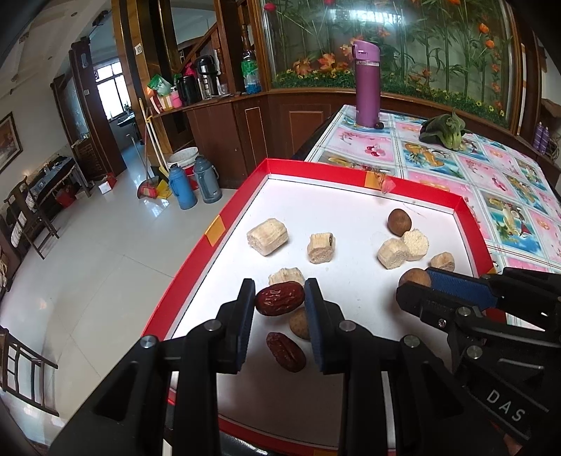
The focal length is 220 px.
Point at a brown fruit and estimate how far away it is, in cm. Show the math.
Position in the image: (275, 300)
Endpoints: (275, 283), (283, 314)
Size in pixels = √((283 - 275)² + (314 - 283)²) = 32 px
Physical size ≈ 1.7 cm
Depth = focal length × physical size / size in pixels = 220 × 1.7 / 32 = 11.7 cm
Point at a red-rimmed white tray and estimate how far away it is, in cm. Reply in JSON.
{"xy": [271, 407], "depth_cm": 9.9}
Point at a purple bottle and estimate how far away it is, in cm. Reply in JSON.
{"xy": [363, 64], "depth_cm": 34.5}
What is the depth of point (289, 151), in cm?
146.4
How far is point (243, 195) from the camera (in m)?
0.221
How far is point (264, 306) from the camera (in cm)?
10.9
